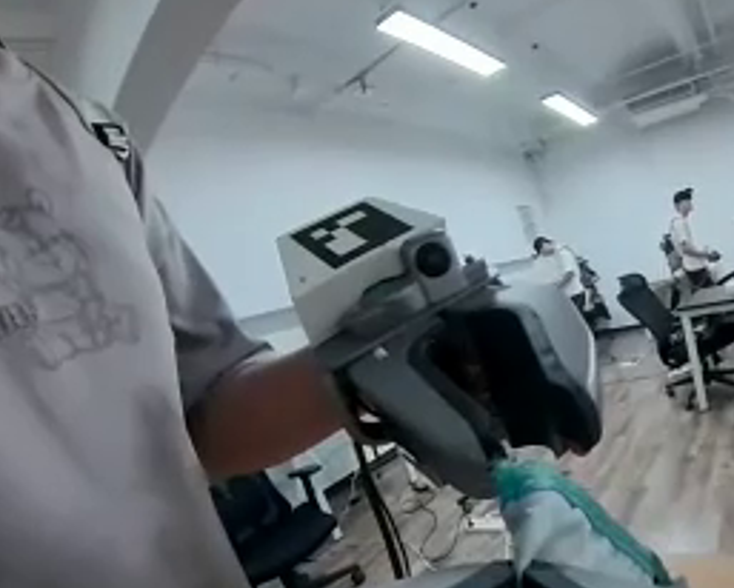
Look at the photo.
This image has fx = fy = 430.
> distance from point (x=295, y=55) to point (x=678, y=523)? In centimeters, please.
Close to 398.2cm.
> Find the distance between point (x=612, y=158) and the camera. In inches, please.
194.8in.
